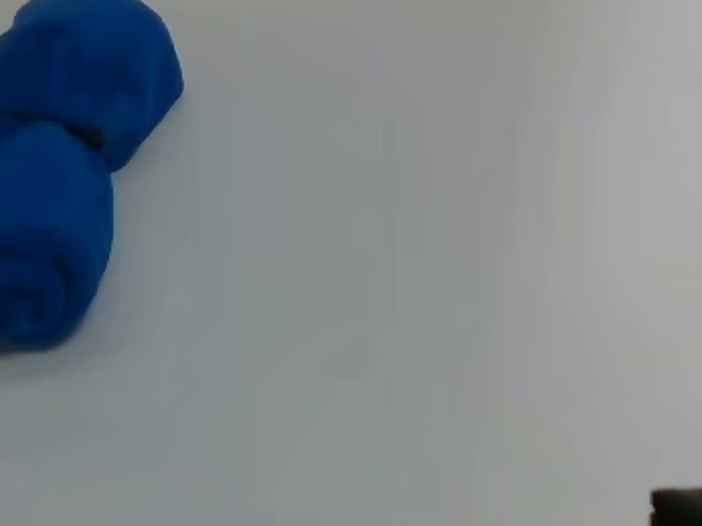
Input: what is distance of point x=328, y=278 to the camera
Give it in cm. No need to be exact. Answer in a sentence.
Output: It's about 50 cm away.
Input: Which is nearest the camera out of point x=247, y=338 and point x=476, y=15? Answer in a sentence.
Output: Point x=247, y=338 is nearer.
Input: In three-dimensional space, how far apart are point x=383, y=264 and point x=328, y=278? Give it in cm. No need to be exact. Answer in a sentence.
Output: That's roughly 2 cm.
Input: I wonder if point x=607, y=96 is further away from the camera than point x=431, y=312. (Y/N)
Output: Y
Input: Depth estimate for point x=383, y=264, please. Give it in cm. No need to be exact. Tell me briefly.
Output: About 50 cm.
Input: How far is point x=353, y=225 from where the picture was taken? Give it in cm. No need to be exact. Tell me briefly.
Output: Somewhere near 52 cm.
